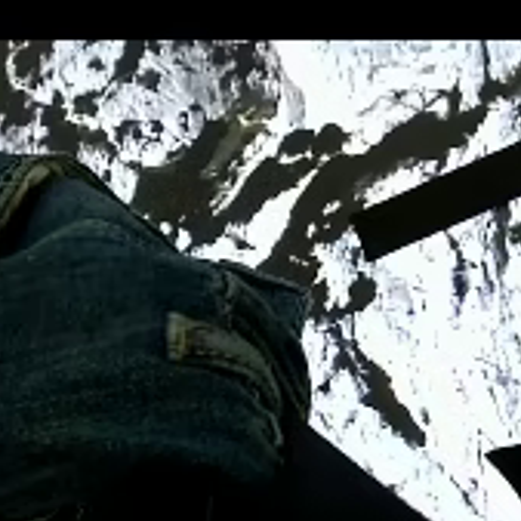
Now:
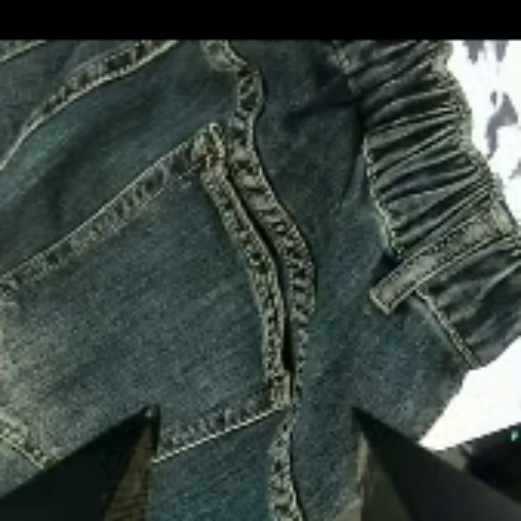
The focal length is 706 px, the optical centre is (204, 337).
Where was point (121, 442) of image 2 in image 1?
on the gripper
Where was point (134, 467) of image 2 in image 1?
on the gripper
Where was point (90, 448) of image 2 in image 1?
on the gripper
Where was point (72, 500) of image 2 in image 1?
on the gripper
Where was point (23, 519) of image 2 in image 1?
on the gripper
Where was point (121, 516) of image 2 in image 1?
on the gripper
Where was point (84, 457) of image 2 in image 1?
on the gripper
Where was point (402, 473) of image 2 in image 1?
on the gripper
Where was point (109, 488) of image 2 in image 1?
on the gripper
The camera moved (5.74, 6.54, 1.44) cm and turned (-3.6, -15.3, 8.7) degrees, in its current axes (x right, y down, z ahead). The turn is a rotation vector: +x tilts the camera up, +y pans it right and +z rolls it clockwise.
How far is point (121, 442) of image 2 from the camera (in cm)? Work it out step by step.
Match in image 1: it moves with the camera, so can't triangulate
Depth by eye ≈ 14.8 cm
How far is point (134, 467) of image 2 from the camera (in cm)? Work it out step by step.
Match in image 1: it moves with the camera, so can't triangulate
Depth by eye ≈ 15.0 cm
